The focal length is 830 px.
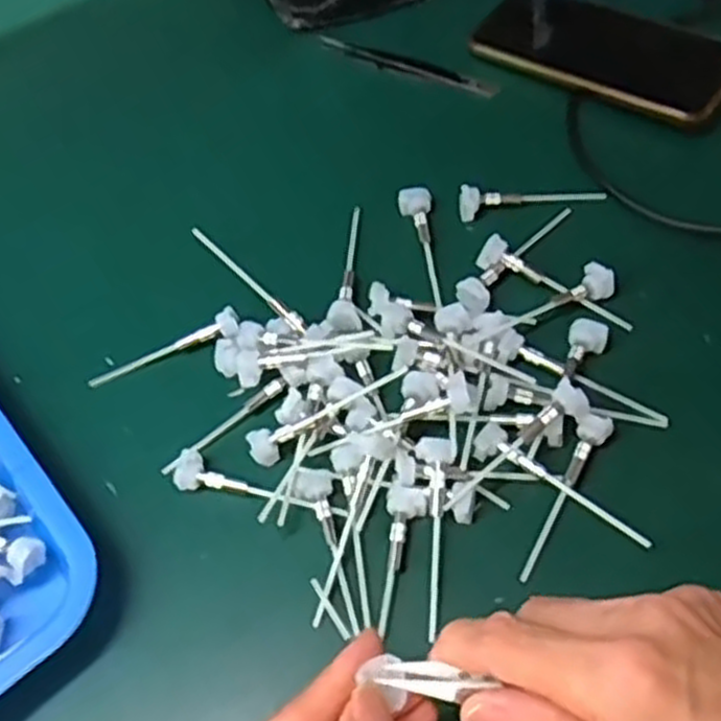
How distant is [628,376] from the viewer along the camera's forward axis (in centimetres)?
41.8

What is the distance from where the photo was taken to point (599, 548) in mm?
376

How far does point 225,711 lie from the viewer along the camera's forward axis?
1.171 ft

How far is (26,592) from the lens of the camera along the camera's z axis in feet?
1.308

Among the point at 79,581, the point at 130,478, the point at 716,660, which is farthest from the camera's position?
the point at 130,478

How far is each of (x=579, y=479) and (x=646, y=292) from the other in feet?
0.396

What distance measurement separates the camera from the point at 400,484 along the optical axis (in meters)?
0.389

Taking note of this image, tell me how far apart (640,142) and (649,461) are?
20.8 cm

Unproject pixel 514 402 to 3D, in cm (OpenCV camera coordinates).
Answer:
(7.6, 2.1, 41.0)

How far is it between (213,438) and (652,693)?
25.3 cm

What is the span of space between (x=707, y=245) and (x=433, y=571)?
0.239m

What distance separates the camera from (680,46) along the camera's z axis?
54.0 centimetres

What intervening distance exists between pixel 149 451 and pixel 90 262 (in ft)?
0.603

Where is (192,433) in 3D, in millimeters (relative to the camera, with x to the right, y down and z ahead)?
(-85, 37, 425)

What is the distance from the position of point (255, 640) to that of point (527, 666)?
157 millimetres

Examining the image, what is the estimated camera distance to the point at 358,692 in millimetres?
277

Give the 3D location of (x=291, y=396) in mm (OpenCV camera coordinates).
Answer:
(-35, 18, 418)

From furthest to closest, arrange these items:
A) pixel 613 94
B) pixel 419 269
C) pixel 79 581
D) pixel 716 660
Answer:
1. pixel 613 94
2. pixel 419 269
3. pixel 79 581
4. pixel 716 660

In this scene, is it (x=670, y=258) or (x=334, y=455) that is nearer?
(x=334, y=455)

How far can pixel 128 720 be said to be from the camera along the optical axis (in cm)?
36.2

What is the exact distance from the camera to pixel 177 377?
0.444 meters

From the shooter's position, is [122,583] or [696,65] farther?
[696,65]
